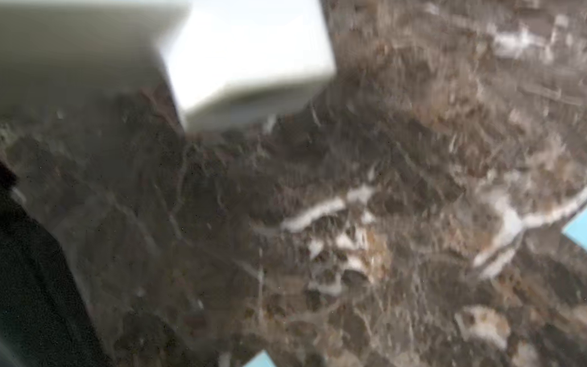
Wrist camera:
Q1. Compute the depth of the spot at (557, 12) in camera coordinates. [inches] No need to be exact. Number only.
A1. 9

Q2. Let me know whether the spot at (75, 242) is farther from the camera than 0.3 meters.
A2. No

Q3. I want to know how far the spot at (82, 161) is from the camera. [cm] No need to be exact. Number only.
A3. 19

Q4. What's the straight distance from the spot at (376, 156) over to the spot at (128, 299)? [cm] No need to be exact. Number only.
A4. 11

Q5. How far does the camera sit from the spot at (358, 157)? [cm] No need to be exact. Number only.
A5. 17

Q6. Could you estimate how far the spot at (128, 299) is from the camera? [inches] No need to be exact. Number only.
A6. 5

